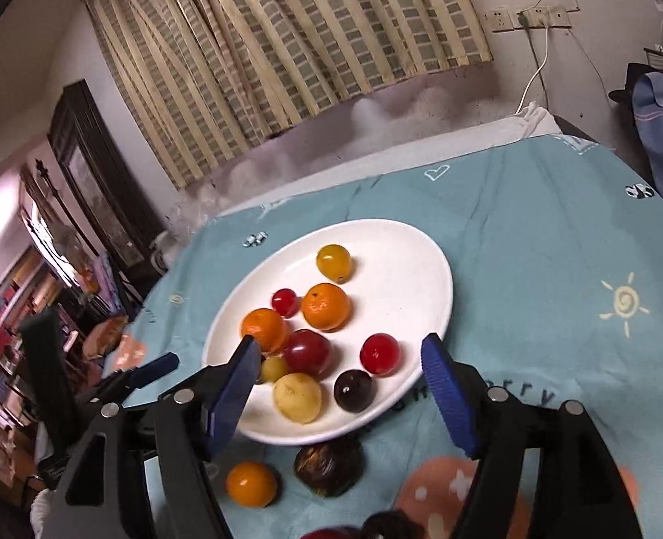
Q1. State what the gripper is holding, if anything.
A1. The gripper is not holding anything; its jaws are open.

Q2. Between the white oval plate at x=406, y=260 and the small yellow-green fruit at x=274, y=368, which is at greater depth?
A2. white oval plate

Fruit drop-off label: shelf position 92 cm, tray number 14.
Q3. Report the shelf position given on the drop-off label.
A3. The shelf position on the label is 92 cm.

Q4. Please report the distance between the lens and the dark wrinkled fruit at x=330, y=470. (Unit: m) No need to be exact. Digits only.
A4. 0.15

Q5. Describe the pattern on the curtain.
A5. The curtain has beige stripes alternating with columns of small grey blocks.

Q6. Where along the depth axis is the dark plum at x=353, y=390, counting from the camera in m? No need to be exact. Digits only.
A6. 0.18

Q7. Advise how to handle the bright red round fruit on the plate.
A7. Grip gently to avoid bruising.

